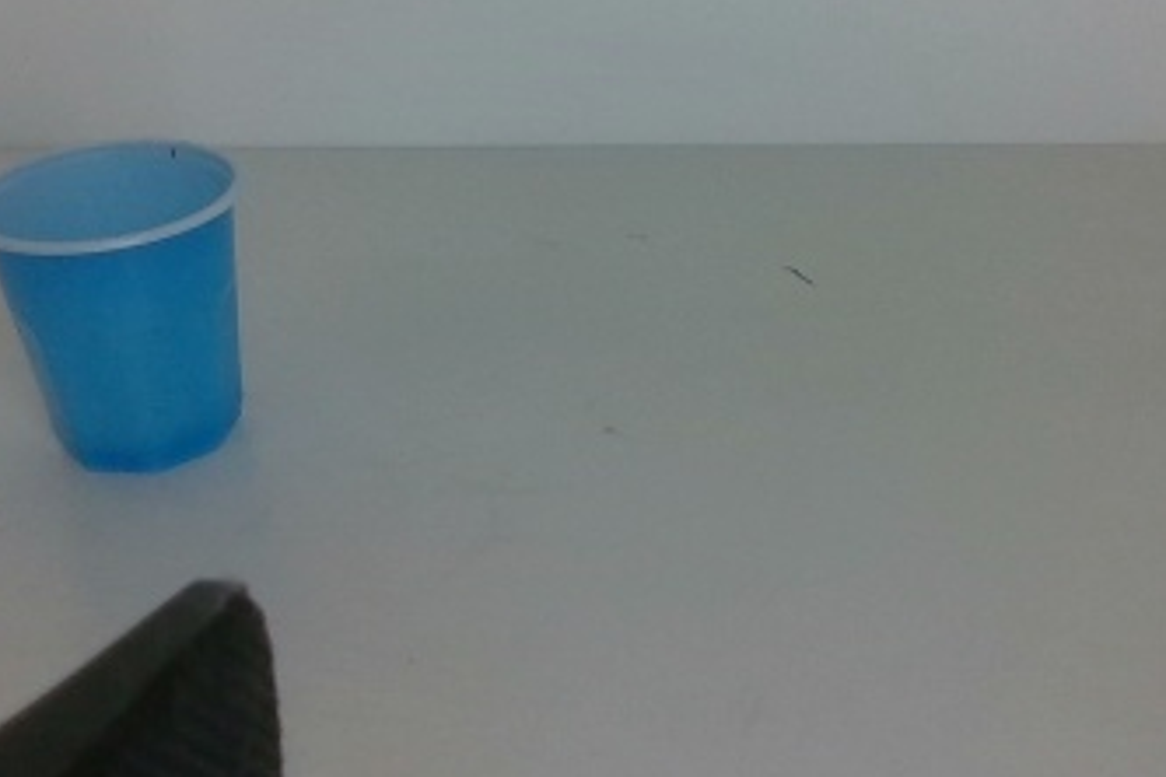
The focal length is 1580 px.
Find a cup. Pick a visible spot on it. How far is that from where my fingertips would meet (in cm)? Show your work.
Where the fingertips would meet: pixel (753, 701), depth ≈ 11.9 cm
Cup: pixel (145, 264), depth ≈ 40.5 cm
Ahead = object depth − fingertip depth = 40.5 − 11.9 = 28.6 cm
Right of the fingertips ≈ -13.8 cm
Down from the fingertips ≈ -3.5 cm
Total distance = √(ahead² + right² + down²) = √(28.6² + (-13.8)² + (-3.5)²) = 31.9 cm
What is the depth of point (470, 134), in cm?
65.3
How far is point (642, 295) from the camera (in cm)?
53.1
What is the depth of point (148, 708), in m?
0.093
